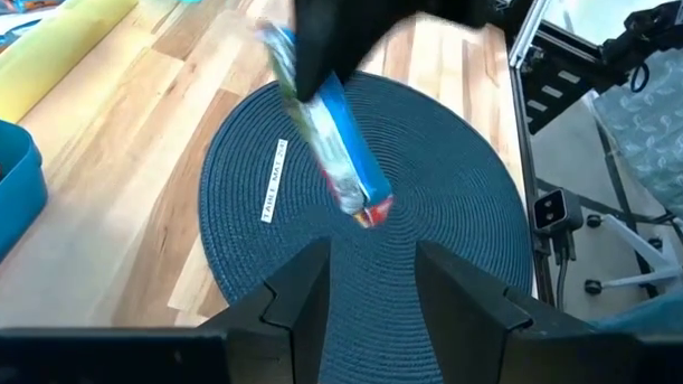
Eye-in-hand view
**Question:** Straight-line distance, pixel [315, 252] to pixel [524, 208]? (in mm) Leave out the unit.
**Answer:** 439

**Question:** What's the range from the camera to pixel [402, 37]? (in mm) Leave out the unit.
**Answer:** 563

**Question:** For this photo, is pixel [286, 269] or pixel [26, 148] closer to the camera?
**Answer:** pixel [286, 269]

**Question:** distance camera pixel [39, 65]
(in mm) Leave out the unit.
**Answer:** 306

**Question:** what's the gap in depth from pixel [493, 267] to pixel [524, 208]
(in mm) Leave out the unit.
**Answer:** 62

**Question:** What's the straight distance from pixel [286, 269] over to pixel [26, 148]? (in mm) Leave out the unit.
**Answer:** 270

